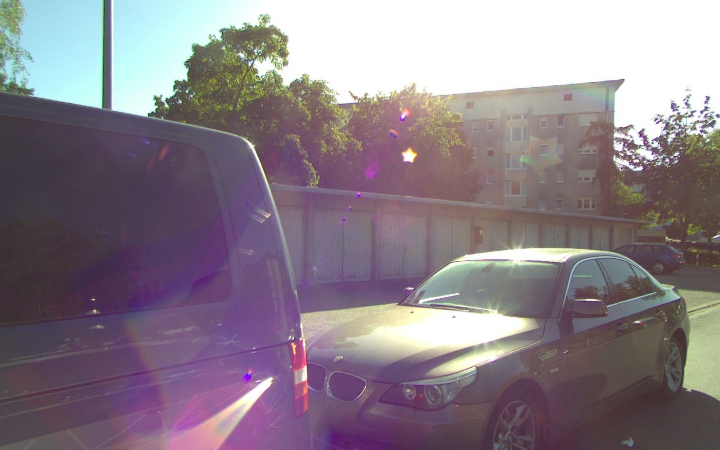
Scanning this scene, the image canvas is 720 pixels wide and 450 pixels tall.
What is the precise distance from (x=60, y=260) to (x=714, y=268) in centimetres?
3111

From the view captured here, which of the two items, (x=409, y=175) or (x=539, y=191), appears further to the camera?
(x=539, y=191)

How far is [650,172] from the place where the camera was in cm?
3385

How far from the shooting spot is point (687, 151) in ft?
102

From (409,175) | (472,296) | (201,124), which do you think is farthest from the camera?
(409,175)

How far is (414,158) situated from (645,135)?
1941cm

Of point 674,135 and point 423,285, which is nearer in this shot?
point 423,285

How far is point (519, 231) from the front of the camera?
22.2 m

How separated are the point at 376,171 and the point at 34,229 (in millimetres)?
29716

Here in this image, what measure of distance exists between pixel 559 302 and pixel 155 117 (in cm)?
422

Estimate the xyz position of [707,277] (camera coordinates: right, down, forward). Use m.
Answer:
(13.84, 2.04, 19.99)

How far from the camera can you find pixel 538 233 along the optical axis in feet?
77.0

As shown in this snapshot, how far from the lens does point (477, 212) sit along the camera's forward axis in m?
19.8

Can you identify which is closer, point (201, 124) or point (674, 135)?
point (201, 124)

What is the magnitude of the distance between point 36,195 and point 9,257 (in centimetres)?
19

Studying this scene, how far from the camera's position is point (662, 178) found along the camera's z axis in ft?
119

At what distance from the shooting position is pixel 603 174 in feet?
138

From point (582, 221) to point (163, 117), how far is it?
2801 cm

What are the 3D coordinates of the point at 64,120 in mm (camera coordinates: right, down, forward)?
(-863, -294, 1333)

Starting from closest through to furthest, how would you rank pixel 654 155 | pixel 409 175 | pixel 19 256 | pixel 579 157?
pixel 19 256 < pixel 409 175 < pixel 654 155 < pixel 579 157

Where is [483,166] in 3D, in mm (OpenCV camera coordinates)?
(12799, -5878, 50742)

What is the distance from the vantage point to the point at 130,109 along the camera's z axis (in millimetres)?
1638

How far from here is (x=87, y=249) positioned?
1328 millimetres
